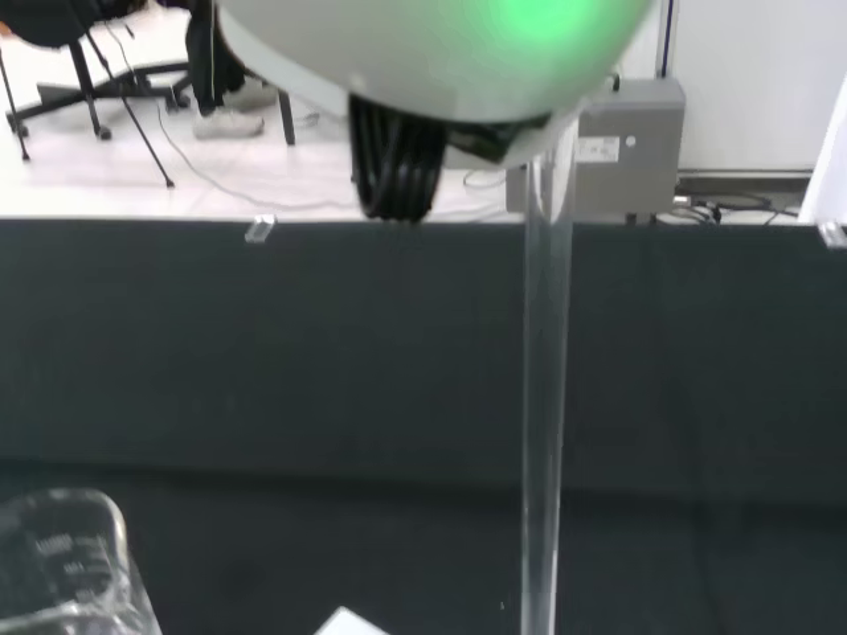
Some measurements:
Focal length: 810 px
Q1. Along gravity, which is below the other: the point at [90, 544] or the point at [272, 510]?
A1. point at [272, 510]

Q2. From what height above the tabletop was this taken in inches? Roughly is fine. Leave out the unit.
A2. 13

